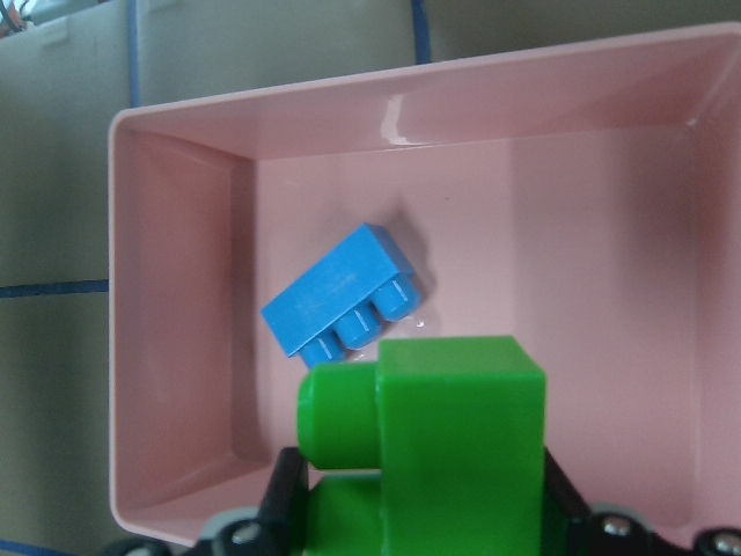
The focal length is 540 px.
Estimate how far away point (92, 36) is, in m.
0.464
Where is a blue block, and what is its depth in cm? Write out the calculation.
Position in the image: (328, 312)
Edge pixels: (281, 345), (403, 255)
Span in pixels = √((403 - 281)² + (345 - 255)²) = 152 px
Physical span ≈ 9.7 cm
Depth = focal length · physical span / span in pixels = 540 · 9.7 / 152 = 34.5 cm
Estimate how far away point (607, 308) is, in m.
0.306
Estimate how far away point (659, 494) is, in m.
0.297
